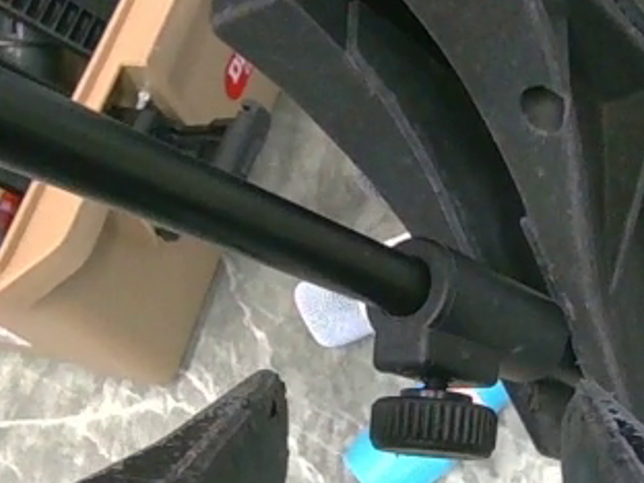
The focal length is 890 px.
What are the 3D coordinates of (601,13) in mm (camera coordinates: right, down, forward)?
(53, -43, 164)

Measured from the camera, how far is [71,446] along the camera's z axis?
0.531 meters

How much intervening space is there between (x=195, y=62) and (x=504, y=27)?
350mm

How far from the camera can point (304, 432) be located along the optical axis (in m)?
0.491

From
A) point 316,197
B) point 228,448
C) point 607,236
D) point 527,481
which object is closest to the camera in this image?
point 228,448

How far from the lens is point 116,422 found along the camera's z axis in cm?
53.0

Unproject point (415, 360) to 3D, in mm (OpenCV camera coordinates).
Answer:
(16, 20, 146)

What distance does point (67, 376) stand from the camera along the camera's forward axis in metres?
0.554

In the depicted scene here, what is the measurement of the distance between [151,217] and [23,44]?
0.480 metres

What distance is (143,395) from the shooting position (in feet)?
1.746

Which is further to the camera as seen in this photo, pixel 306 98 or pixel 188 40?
pixel 188 40

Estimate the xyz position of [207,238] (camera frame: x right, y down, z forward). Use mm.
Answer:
(-15, 0, 122)

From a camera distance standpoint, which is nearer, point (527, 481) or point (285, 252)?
point (285, 252)

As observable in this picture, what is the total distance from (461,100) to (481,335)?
0.189 ft

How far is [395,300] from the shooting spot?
0.144m

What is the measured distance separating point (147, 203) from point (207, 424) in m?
0.029

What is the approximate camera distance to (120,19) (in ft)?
1.386

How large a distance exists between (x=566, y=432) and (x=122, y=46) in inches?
12.70

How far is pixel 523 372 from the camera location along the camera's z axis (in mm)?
164

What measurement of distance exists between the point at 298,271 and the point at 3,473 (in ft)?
1.511

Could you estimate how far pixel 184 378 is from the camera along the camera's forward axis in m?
0.530

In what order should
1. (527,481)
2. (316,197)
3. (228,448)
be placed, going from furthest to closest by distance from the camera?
(316,197) > (527,481) > (228,448)

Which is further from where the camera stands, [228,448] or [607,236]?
[607,236]
